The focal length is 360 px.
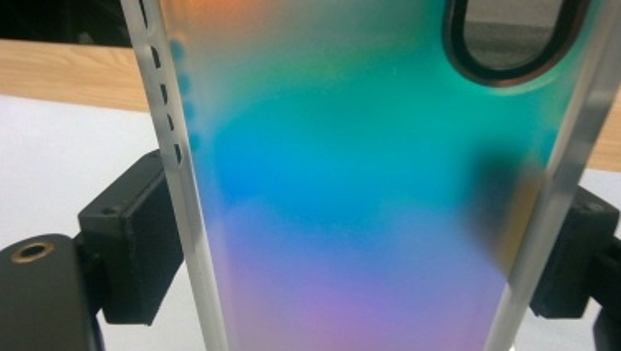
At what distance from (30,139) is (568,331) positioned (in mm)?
423

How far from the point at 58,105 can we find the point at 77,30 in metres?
1.305

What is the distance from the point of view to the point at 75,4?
130.9cm

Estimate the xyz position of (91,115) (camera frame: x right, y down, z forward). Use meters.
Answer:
(-0.201, -0.056, 0.325)

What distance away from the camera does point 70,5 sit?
130.3cm

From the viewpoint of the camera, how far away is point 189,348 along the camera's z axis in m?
0.202

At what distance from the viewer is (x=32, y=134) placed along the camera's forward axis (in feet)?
1.066

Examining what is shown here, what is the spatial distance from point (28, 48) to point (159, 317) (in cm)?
43.0

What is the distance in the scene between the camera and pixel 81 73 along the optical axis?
1.303ft

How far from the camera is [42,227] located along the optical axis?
0.266m

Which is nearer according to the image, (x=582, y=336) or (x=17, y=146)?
(x=582, y=336)

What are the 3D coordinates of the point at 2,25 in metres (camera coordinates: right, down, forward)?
(-1.058, -0.516, 1.205)

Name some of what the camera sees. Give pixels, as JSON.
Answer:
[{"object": "iridescent teal-to-purple phone case", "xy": [351, 179]}]

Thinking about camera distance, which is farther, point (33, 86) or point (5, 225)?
point (33, 86)

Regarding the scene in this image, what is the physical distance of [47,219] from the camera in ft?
0.882

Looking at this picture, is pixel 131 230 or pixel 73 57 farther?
pixel 73 57

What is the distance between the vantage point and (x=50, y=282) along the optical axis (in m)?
0.062

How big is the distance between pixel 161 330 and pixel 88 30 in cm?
155.9
